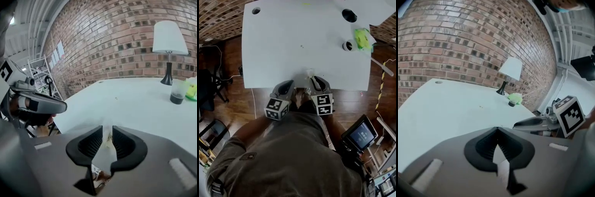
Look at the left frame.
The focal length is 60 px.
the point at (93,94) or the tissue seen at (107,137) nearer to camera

The tissue seen at (107,137)

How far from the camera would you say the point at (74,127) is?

18 cm

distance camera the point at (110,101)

25 cm

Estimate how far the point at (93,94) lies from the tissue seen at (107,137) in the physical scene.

27 cm

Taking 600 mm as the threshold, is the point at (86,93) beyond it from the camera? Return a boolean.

False

